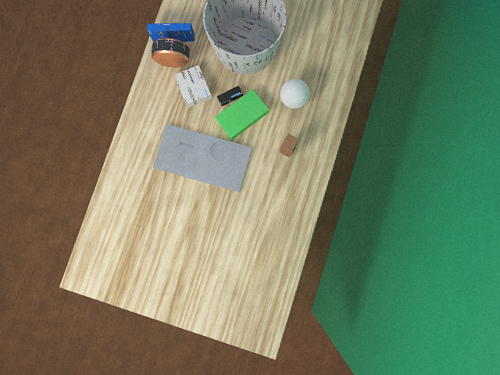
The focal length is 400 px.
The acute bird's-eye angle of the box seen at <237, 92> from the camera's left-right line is 27 deg.
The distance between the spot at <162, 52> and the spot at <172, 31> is 7.3 cm.
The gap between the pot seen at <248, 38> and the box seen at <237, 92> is 3.2 cm.
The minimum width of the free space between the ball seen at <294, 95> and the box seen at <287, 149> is 7.0 cm.
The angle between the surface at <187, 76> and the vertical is 90 deg.
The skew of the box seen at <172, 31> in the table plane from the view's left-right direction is 0 deg.
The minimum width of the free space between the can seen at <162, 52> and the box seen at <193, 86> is 1.2 cm.
